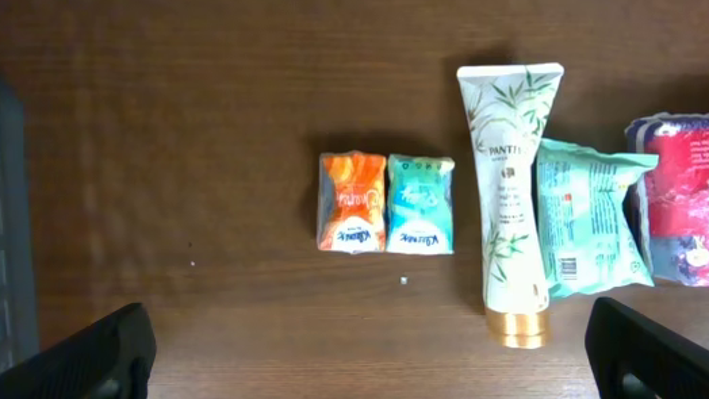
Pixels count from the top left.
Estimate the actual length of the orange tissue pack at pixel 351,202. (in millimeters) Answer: Around 76 millimeters long.
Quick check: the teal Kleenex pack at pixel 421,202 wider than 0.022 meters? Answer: yes
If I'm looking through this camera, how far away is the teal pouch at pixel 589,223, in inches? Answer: Estimated at 13.1 inches.
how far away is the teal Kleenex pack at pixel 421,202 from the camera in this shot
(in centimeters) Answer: Depth: 32.6 centimeters.
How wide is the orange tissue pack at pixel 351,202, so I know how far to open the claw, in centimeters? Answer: The orange tissue pack at pixel 351,202: about 5.0 centimeters.
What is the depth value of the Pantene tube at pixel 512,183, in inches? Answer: Close to 12.3 inches.
